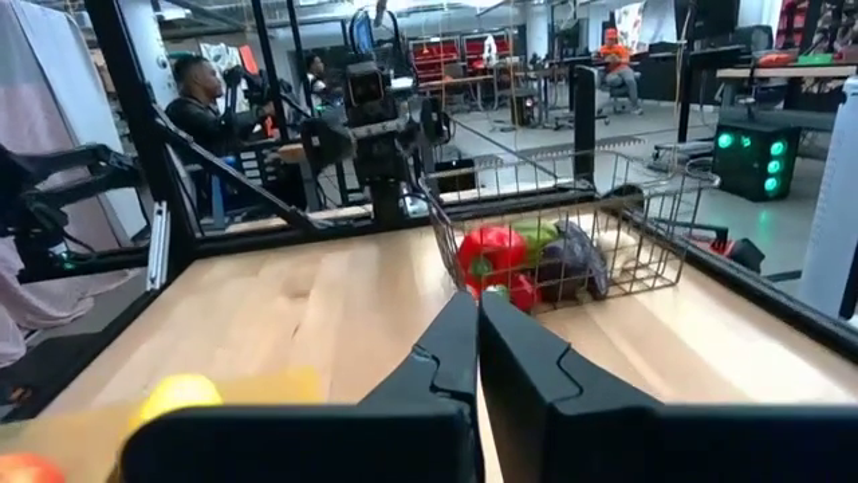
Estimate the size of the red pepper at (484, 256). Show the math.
Real span ≈ 7.8 cm
Endpoints: (457, 256), (526, 256)
Span in the image = 526 - 457 = 69 px
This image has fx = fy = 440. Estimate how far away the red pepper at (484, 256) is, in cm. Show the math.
Distance from the camera = focal length × real span / span in the image = 440 × 7.8 / 69 = 49.7 cm
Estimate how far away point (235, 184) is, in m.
0.766
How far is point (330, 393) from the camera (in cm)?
38.7
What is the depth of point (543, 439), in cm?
6.3
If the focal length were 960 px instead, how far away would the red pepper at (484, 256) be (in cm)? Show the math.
Distance from the camera = focal length × real span / span in the image = 960 × 7.8 / 69 = 108.5 cm
